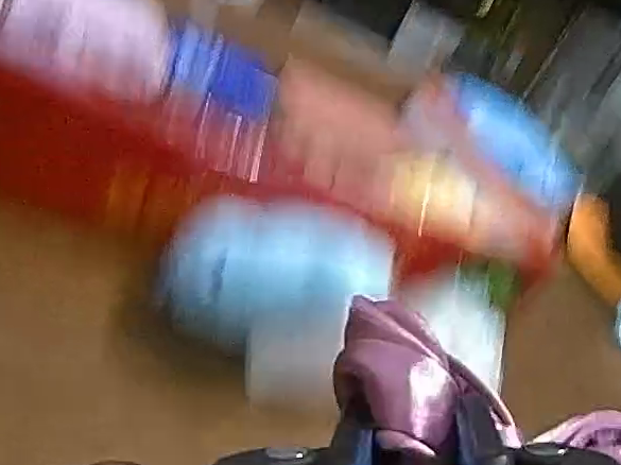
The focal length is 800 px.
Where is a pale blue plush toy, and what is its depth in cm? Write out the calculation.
Location: (241, 262)
Opposite edges: (162, 266), (390, 288)
Apparent span = √((390 - 162)² + (288 - 266)²) = 229 px
Actual span ≈ 8.9 cm
Distance from the camera = focal length · actual span / apparent span = 800 · 8.9 / 229 = 31.1 cm
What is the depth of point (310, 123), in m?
0.504
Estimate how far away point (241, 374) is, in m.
0.315
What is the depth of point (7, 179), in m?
0.298
